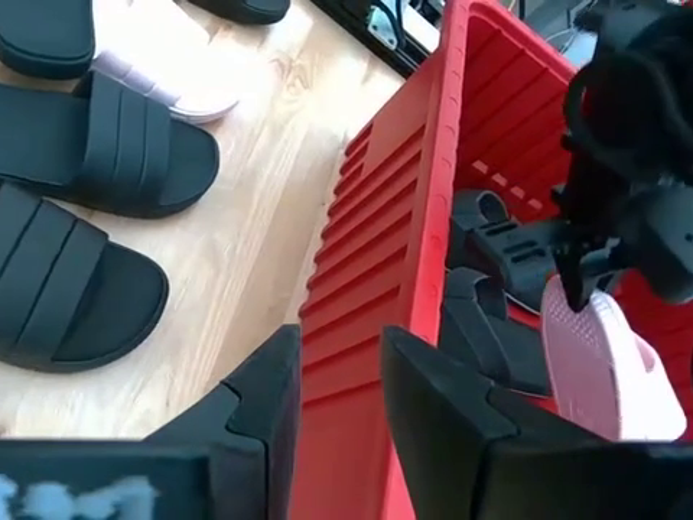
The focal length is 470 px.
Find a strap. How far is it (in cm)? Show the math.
Pixel: (126, 156)
Endpoints: (122, 85), (122, 213)
Size in the image = 213 − 85 = 128 px
Real size ≈ 9.8 cm
Distance from the camera = focal length × real size / size in the image = 470 × 9.8 / 128 = 36.0 cm
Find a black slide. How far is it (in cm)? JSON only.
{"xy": [91, 145], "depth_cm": 32.6}
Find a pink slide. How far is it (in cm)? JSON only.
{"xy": [611, 383], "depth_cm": 31.7}
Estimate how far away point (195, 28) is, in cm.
43.7
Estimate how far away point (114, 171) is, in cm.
34.0
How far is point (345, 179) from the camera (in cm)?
49.9
